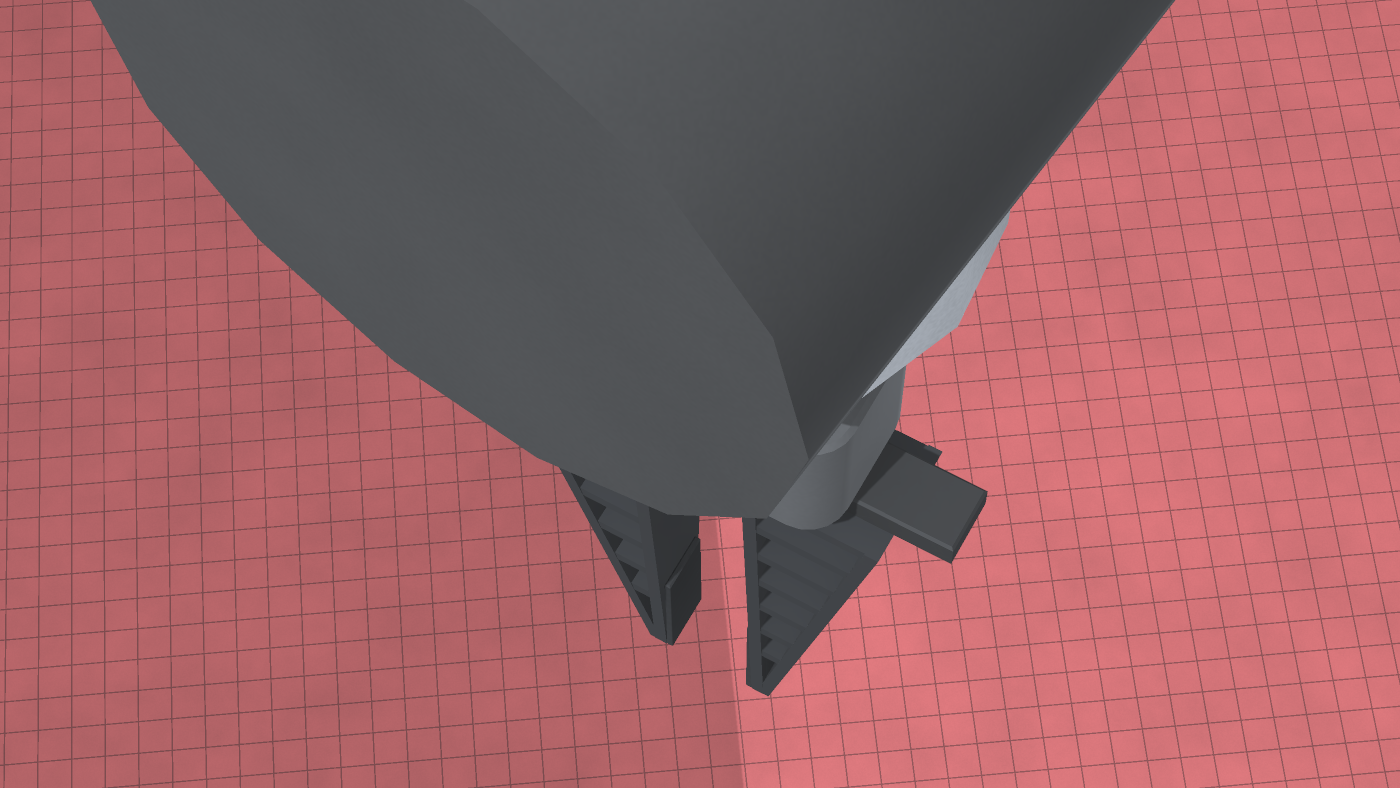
The point at (382, 362) is at a depth of 178 centimetres.
Looking through the camera, the point at (1069, 142) is about 184 centimetres away.
Going straight from the point at (541, 424) to the point at (715, 169) covers 8 centimetres.
From where the picture was taken, the point at (768, 299) is about 31 centimetres away.
The point at (768, 299) and the point at (598, 672) sit about 139 centimetres from each other.
